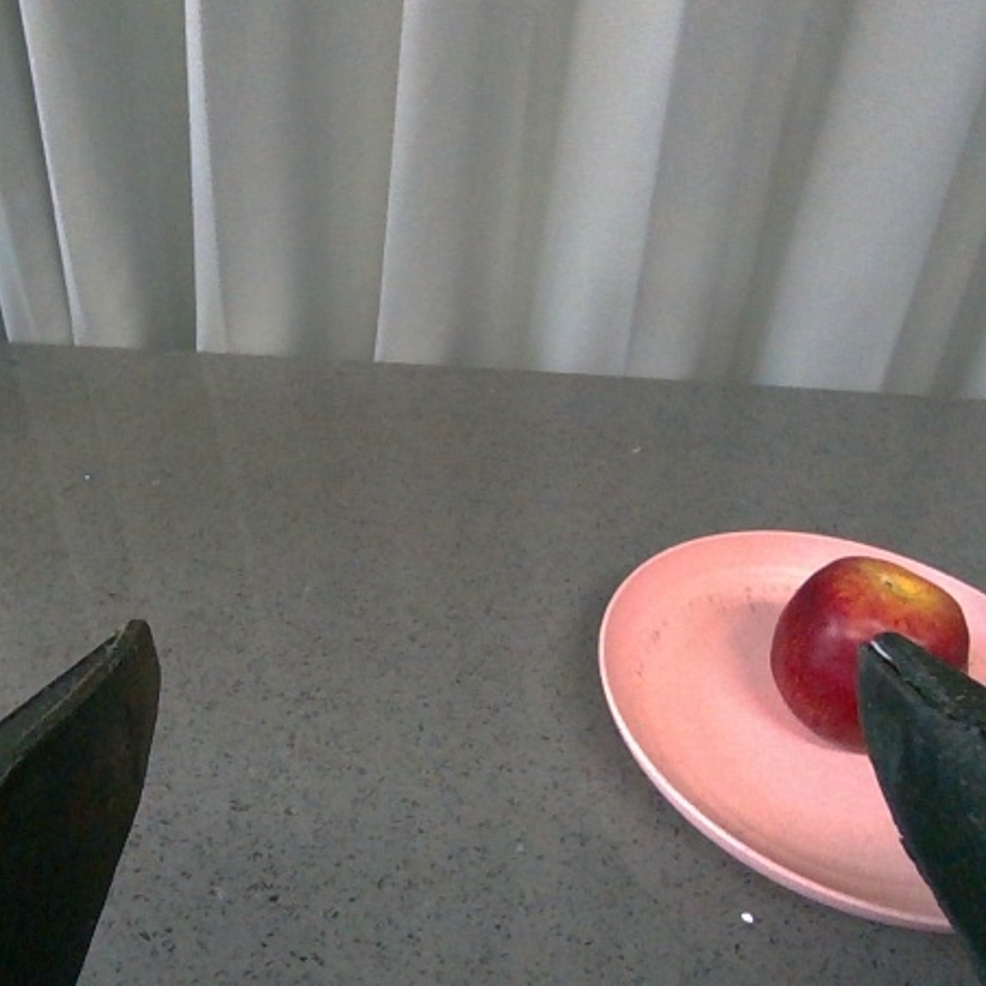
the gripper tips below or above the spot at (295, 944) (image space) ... above
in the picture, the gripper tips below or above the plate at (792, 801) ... above
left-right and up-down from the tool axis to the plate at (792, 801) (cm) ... right: 14.9; down: 23.2
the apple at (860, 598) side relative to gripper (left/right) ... right
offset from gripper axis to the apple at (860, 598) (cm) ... right: 17.8; down: 15.9
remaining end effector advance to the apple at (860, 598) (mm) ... 214
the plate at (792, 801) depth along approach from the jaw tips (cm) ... 16.9
